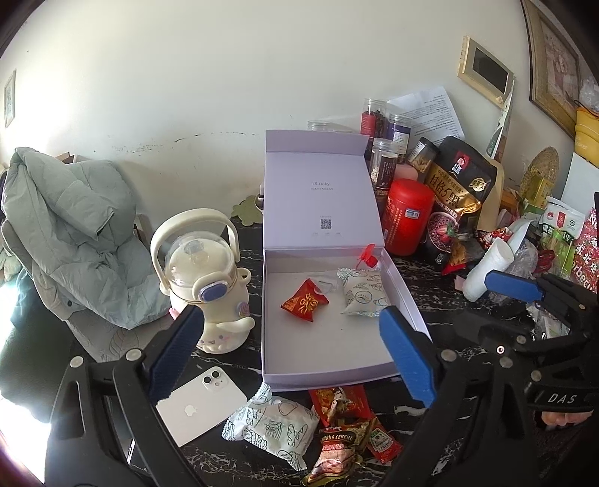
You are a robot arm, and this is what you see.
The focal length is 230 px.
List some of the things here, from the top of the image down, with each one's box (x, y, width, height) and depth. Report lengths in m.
white paper sheet: [388, 87, 76, 64], 0.456 m
clear jar: [360, 98, 27, 68], 0.477 m
clear jar: [385, 112, 28, 52], 0.442 m
clear jar: [307, 120, 26, 11], 0.513 m
lavender cardboard box: [262, 130, 168, 261], 0.424 m
clear jar: [406, 137, 33, 38], 0.471 m
clear jar: [369, 138, 32, 78], 0.424 m
red plastic canister: [382, 179, 53, 77], 0.408 m
white snack packet: [337, 268, 52, 49], 0.330 m
red snack packet: [280, 279, 49, 43], 0.338 m
white smartphone: [156, 366, 92, 81], 0.215 m
white snack packet: [222, 383, 97, 88], 0.179 m
red snack packet: [309, 385, 63, 42], 0.216 m

